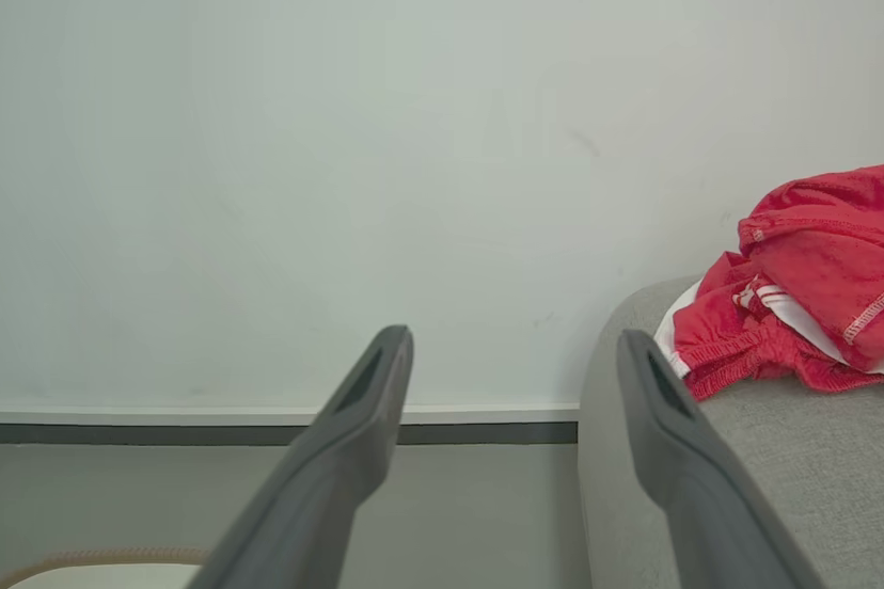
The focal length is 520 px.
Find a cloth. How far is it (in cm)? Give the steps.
Location: (866, 296)
Edge pixels: (826, 175), (858, 386)
Apparent size = sqrt((858 - 826)^2 + (386 - 175)^2) = 213 px
Real size ≈ 13.8 cm
Distance from the camera = focal length * real size / apparent size = 520 * 13.8 / 213 = 33.7 cm
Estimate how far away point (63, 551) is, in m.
0.612
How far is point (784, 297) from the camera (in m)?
0.347
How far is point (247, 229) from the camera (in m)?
0.621
